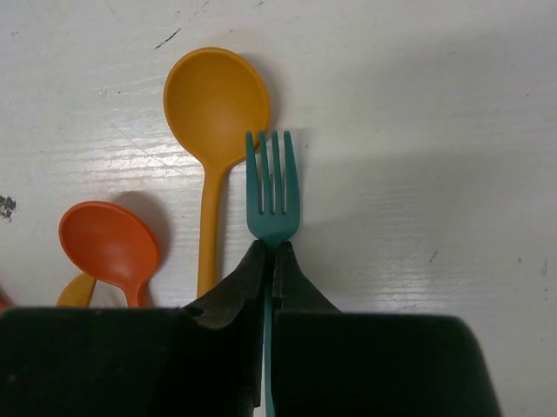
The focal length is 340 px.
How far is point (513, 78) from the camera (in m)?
0.129
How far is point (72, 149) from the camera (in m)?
0.149
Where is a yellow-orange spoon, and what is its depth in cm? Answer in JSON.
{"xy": [216, 100], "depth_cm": 13.0}
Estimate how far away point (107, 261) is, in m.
0.150
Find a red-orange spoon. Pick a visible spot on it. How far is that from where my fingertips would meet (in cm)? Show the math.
Where the fingertips would meet: at (272, 249), depth ≈ 14.9 cm
Red-orange spoon: at (109, 243), depth ≈ 14.6 cm
Ahead = object depth - fingertip depth = 14.6 - 14.9 = -0.3 cm
Right of the fingertips ≈ -7.0 cm
Down from the fingertips ≈ -0.3 cm
Distance = √(ahead² + right² + down²) = √((-0.3)² + (-7.0)² + (-0.3)²) = 7.0 cm
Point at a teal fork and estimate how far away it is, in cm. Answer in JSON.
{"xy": [272, 187], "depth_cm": 14.3}
